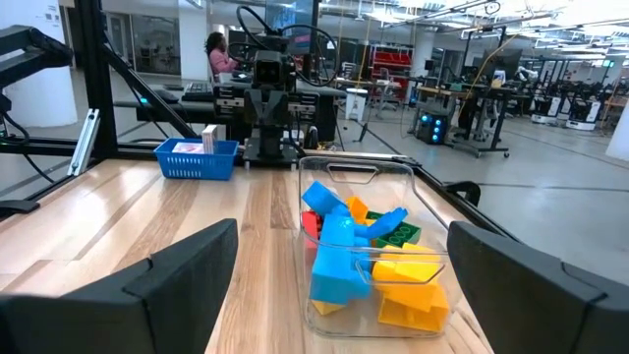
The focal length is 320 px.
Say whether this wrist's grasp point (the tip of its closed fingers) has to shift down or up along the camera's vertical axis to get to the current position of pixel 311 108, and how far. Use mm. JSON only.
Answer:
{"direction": "up", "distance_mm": 145}

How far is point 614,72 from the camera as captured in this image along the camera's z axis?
4.75 meters

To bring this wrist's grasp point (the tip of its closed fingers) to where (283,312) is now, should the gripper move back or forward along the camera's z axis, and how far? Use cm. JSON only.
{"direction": "forward", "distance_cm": 22.2}

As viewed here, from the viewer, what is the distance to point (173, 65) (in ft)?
14.62

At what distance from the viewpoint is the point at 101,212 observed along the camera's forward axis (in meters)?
0.48

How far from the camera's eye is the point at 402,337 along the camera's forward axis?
0.31 meters

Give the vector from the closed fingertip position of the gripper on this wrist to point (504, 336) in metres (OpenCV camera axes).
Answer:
(0.038, 0.022, -0.029)

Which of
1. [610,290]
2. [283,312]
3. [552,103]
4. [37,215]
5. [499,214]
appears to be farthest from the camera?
[552,103]

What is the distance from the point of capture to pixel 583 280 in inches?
2.58

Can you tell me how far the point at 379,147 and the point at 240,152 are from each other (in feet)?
11.70

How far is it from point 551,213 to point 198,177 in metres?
3.34

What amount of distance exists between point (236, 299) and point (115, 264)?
15.8 cm

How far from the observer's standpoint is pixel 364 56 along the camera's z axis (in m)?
4.37

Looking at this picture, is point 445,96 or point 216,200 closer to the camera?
point 216,200

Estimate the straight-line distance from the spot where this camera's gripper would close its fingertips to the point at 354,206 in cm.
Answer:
35.3

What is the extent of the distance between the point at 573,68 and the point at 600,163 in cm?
150.3

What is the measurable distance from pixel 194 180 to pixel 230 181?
0.07 meters

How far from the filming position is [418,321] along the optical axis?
30.8 cm

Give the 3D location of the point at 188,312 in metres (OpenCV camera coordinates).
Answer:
(-0.029, 0.031, 0.075)

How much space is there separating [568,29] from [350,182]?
5691 millimetres

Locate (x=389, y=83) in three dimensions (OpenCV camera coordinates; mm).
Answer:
(1076, -1347, 4530)

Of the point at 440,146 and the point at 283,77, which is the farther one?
the point at 440,146

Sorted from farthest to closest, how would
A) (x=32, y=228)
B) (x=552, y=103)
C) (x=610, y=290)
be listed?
(x=552, y=103) > (x=32, y=228) > (x=610, y=290)

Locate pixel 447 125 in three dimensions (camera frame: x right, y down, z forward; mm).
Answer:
(1902, -750, 4533)

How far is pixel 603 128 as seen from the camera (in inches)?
202.07

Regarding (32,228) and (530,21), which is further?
(530,21)

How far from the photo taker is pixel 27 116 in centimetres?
337.8
